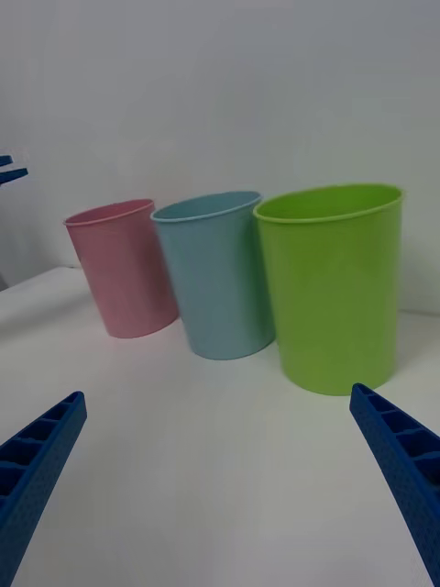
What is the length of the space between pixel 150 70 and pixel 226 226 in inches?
13.85

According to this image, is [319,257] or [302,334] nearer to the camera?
[319,257]

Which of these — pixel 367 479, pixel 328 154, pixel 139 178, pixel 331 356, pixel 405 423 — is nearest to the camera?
pixel 405 423

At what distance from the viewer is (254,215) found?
411 millimetres

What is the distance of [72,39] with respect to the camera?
668 mm

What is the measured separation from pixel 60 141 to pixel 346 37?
0.671 metres

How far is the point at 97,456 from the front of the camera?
0.422 meters

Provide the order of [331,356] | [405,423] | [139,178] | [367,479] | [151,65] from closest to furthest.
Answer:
[405,423] < [367,479] < [331,356] < [151,65] < [139,178]

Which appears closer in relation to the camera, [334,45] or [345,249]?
[345,249]

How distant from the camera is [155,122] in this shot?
645 millimetres

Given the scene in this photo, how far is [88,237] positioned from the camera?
57.0 cm

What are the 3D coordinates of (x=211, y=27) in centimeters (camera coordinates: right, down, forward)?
(-0.7, -37.9, 50.2)

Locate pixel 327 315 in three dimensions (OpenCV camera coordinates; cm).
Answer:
(11.7, 2.0, 37.8)

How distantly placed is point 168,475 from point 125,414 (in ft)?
0.400

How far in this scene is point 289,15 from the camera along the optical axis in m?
0.436

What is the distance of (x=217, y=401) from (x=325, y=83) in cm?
42.9

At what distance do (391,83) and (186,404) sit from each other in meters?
0.463

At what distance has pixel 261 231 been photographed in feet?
1.270

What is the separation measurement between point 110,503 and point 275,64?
1.857ft

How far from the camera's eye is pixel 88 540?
33.7 cm

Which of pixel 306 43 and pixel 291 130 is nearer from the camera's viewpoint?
pixel 306 43

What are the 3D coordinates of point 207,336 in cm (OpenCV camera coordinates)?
(-1.3, 5.8, 52.9)

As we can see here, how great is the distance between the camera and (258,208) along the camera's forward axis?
42.9cm
